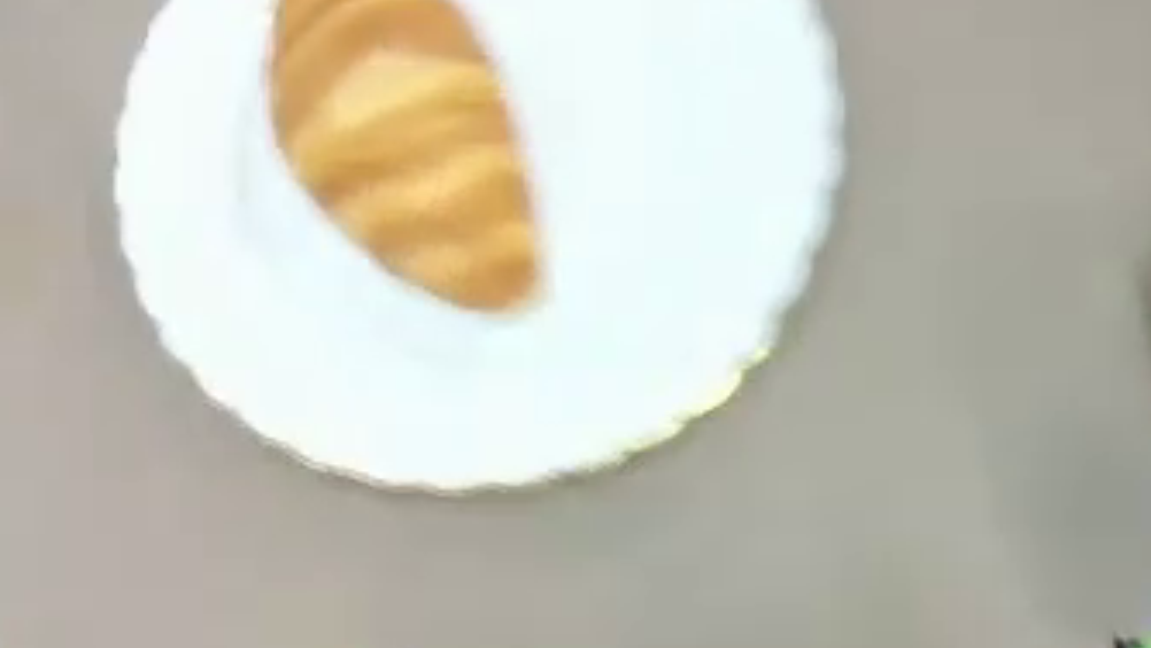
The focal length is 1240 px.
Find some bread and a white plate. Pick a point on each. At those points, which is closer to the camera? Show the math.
Bread: pixel (391, 108), depth ≈ 33.3 cm
White plate: pixel (642, 12), depth ≈ 38.4 cm
Comparison: 33.3 < 38.4
Closer to the camera: bread
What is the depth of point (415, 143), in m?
0.334
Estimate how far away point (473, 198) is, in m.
0.338
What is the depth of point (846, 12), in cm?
38.9
